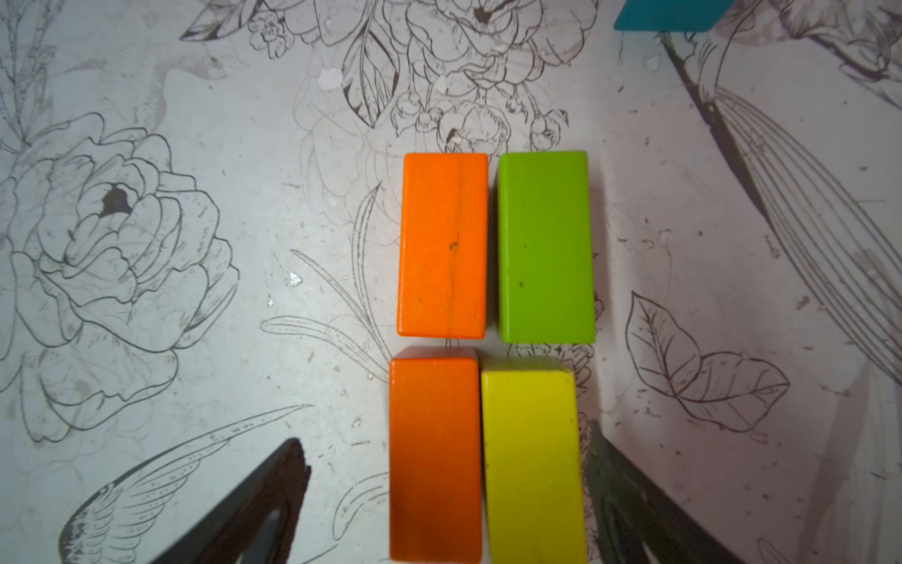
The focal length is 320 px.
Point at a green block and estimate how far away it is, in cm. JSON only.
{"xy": [543, 181], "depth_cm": 10.7}
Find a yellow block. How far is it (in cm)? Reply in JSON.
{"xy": [531, 431], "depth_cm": 10.1}
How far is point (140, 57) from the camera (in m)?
0.156
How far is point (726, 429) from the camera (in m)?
0.125
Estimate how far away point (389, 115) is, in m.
0.145
